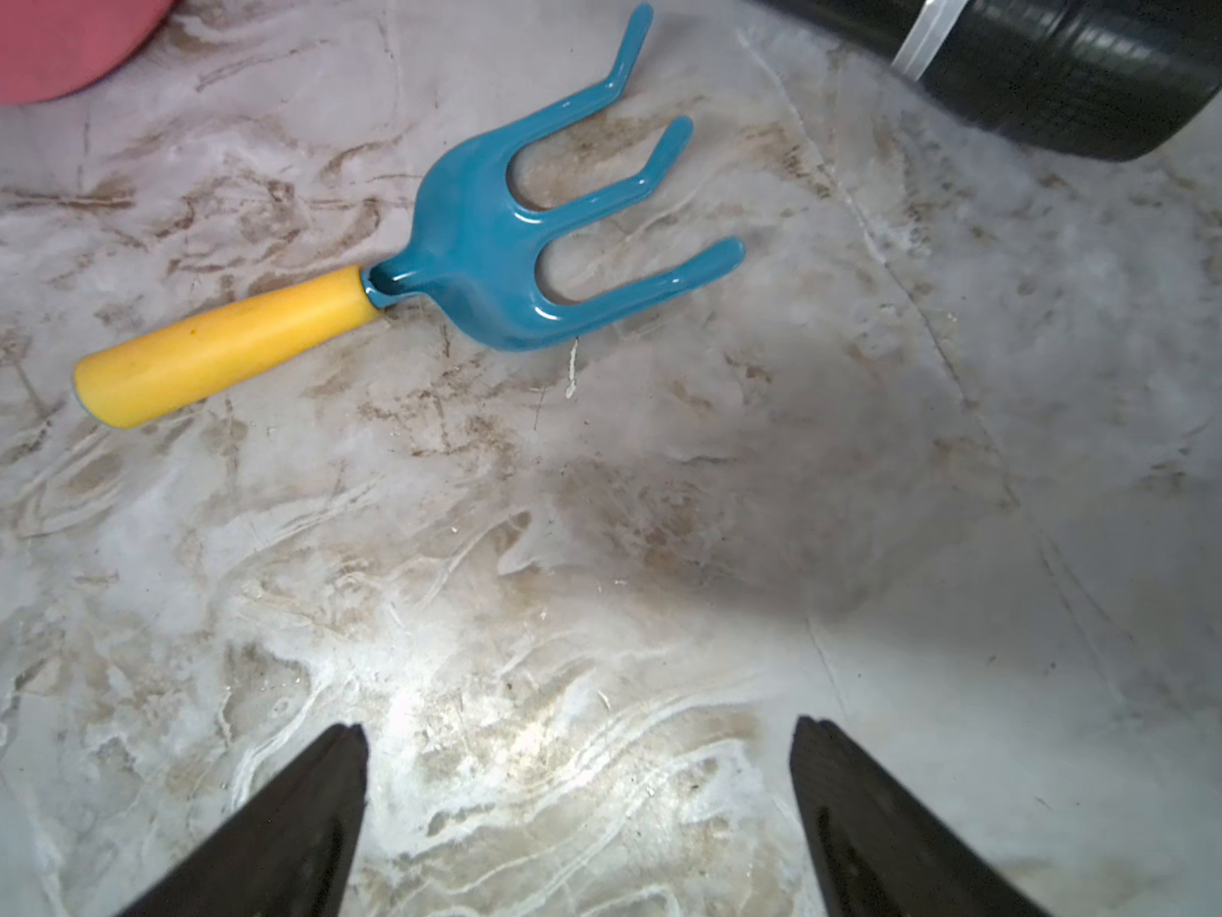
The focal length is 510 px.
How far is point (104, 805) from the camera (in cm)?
18.8
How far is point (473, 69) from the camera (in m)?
0.181
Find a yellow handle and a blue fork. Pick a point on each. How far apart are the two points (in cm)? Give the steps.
Yellow handle: pixel (163, 371), depth ≈ 17.0 cm
Blue fork: pixel (480, 240), depth ≈ 16.7 cm
Offset across the image ≈ 11.2 cm
Depth offset = 17.0 - 16.7 = 0.3 cm
Straight-line distance = √(offset across the image² + depth offset²) = √(11.2² + 0.3²) = 11.2 cm
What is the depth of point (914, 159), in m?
0.163
